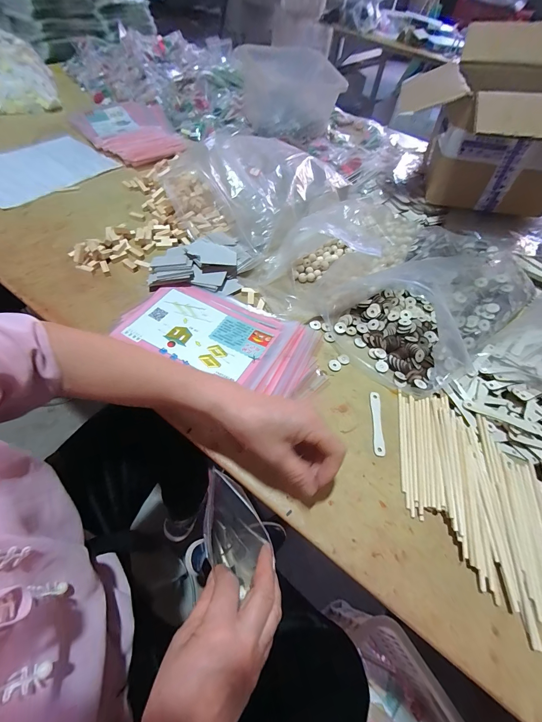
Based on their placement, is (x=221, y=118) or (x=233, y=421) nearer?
(x=233, y=421)

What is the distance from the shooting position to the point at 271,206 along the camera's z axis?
0.523 m

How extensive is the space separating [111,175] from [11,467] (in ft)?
2.273

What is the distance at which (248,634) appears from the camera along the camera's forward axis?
0.234 metres

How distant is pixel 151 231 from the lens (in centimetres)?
56.6

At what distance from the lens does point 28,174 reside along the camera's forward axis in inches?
26.00

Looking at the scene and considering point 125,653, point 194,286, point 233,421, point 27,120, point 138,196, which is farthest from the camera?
point 27,120

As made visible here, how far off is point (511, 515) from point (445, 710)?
58.4cm

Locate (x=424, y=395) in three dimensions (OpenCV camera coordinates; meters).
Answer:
(0.223, 0.049, 0.430)

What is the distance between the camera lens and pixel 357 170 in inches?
30.28

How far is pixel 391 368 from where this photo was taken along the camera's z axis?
46.0cm

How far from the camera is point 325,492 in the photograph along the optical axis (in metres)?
0.353

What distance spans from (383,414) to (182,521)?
587 millimetres

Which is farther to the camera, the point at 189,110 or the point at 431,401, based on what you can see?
the point at 189,110

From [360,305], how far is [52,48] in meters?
1.542

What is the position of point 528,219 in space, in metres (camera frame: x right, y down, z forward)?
(0.555, -0.305, 0.637)

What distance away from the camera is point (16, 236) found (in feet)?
1.766

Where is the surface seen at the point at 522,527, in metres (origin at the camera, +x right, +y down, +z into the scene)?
(0.292, 0.193, 0.343)

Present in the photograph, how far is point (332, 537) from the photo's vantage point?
32.6cm

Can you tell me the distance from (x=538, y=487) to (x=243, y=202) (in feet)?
1.931

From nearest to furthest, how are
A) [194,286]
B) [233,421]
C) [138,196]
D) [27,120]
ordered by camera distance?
[233,421] < [194,286] < [138,196] < [27,120]

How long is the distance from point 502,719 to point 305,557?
0.590 metres
